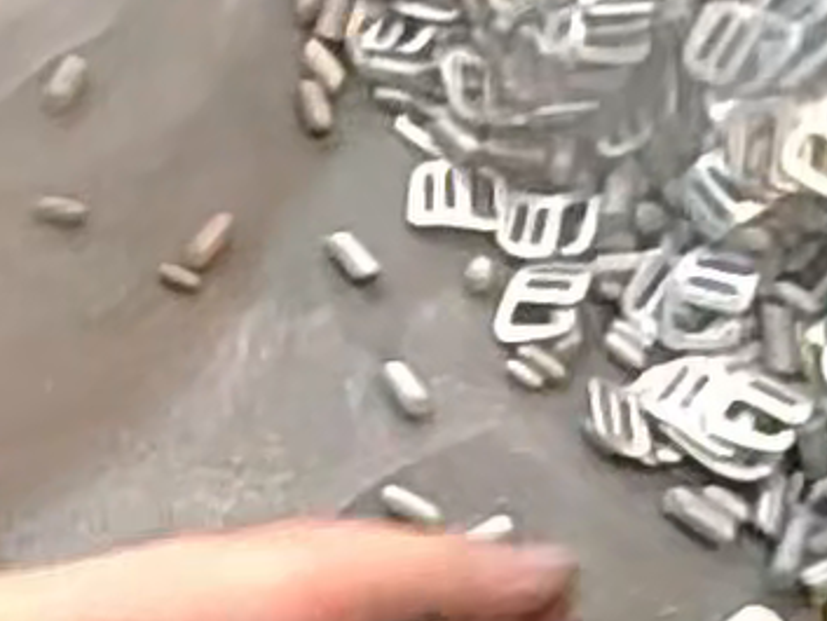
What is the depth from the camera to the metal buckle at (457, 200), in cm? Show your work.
Edge pixels: (405, 196), (496, 196)
True span parallel to the image plane ≈ 2.9 cm
Span in the image = 496 - 405 = 91 px
Focal length ≈ 1680 px
Depth = focal length · true span / span in the image = 1680 · 2.9 / 91 = 53.5 cm
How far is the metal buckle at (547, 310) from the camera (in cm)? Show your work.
Edge pixels: (498, 300), (584, 300)
True span parallel to the image plane ≈ 2.6 cm
Span in the image = 584 - 498 = 86 px
Depth = focal length · true span / span in the image = 1680 · 2.6 / 86 = 50.8 cm
